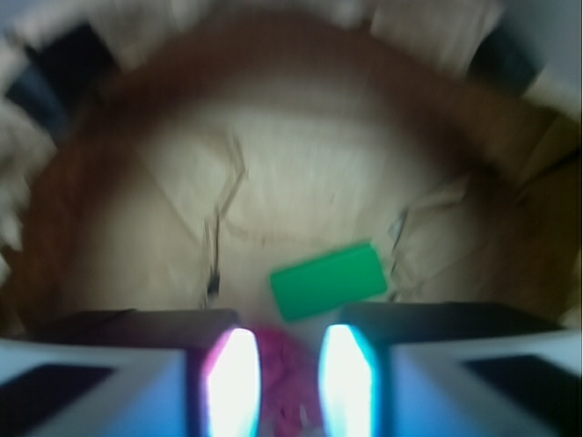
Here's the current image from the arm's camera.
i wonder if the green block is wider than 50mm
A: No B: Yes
A: No
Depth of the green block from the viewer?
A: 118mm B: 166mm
B: 166mm
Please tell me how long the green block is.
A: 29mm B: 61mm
B: 61mm
